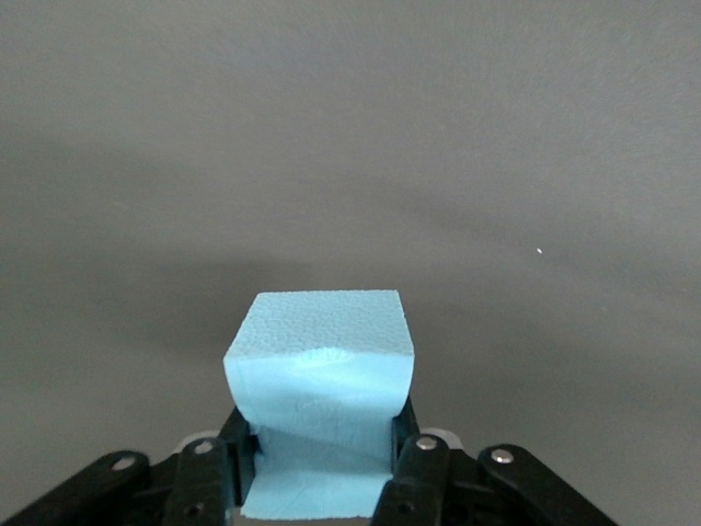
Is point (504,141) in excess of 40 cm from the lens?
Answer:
no
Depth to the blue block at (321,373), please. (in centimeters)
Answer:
11.5 cm
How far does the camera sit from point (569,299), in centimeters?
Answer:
27.6 cm
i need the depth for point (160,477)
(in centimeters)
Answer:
11.2 cm
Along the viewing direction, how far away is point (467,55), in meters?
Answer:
0.226 m
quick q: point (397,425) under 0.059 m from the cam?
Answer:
no
